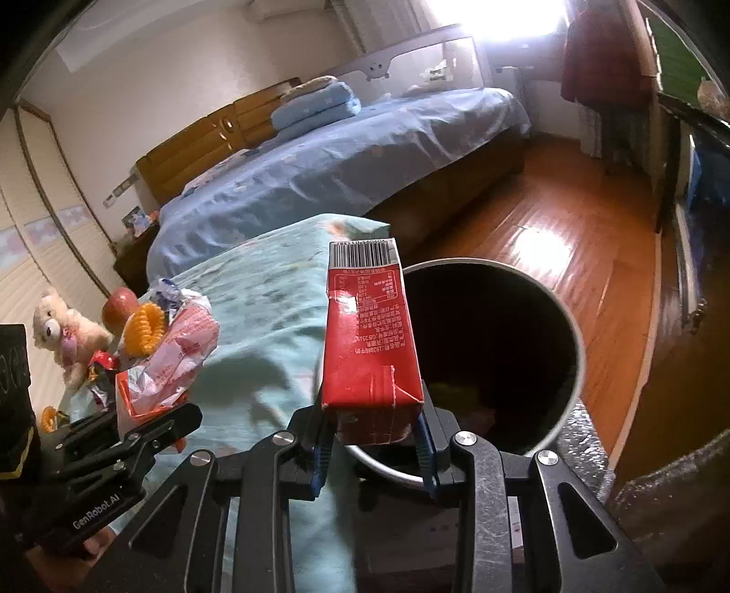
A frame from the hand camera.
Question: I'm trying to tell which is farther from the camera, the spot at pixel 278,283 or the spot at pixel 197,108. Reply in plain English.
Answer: It would be the spot at pixel 197,108.

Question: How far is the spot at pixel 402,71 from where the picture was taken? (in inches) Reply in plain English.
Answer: Somewhere near 55.9 in.

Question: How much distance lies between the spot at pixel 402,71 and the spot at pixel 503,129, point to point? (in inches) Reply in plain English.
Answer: 39.5 in

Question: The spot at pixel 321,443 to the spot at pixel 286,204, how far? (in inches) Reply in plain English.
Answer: I'd say 24.8 in.

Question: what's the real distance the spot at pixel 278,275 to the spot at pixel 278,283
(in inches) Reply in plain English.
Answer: It's about 0.6 in.

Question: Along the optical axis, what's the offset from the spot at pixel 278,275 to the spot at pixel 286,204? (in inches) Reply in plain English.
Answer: Depth difference is 11.9 in.

